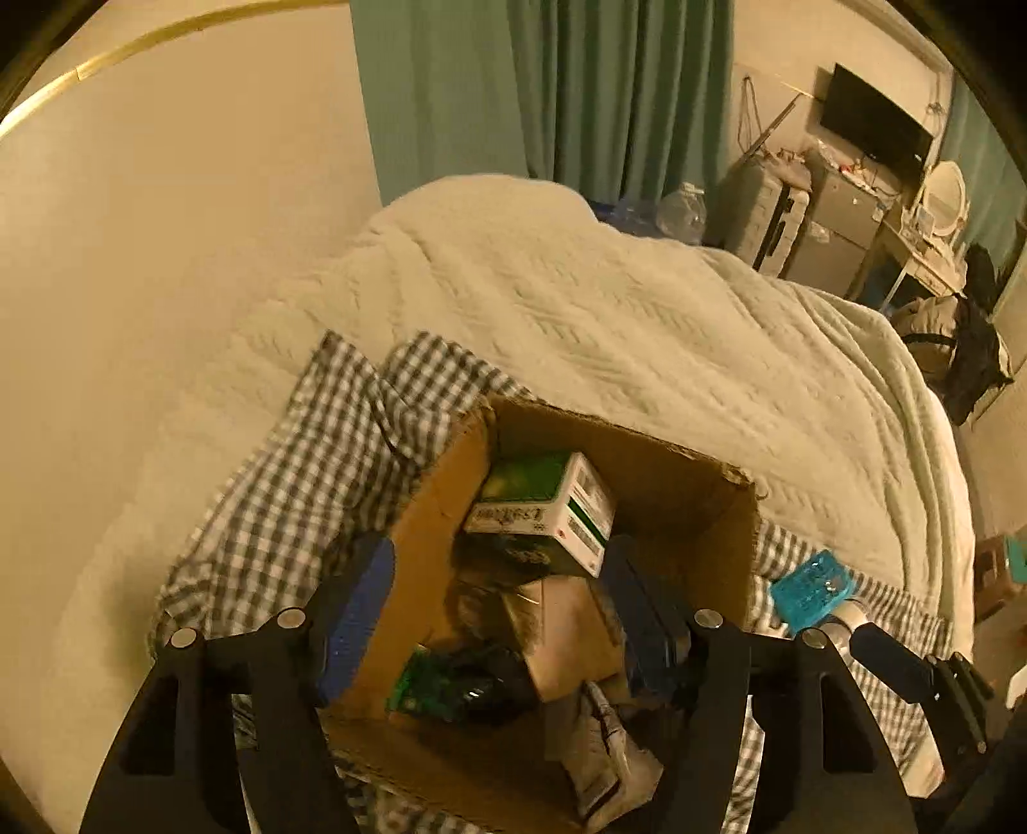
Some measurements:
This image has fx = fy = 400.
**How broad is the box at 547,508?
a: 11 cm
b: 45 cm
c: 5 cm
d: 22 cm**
a

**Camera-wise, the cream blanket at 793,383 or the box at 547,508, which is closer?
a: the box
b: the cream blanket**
a

